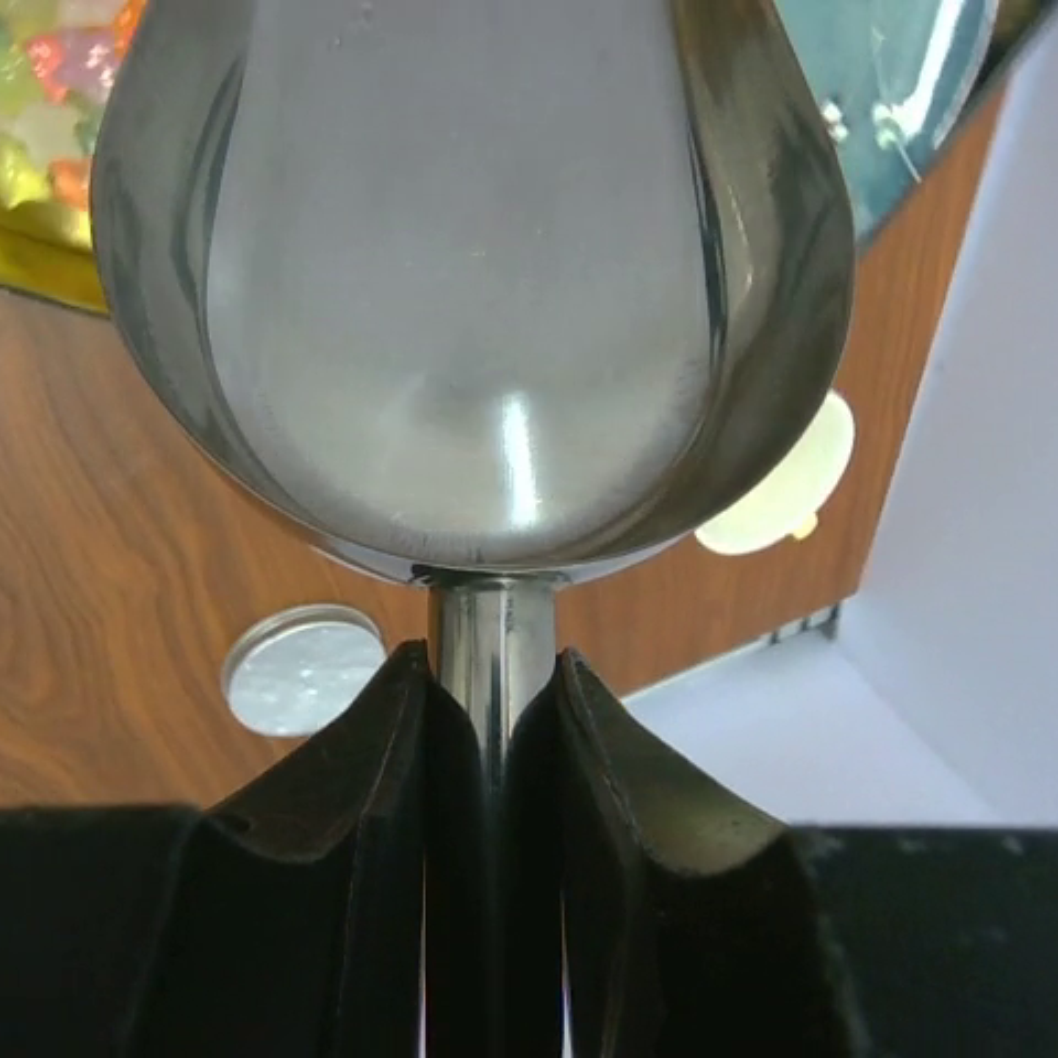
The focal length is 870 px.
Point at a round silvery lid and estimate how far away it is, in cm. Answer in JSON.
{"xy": [296, 671], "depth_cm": 45.7}
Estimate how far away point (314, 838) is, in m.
0.07
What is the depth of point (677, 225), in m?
0.14
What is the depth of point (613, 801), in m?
0.08
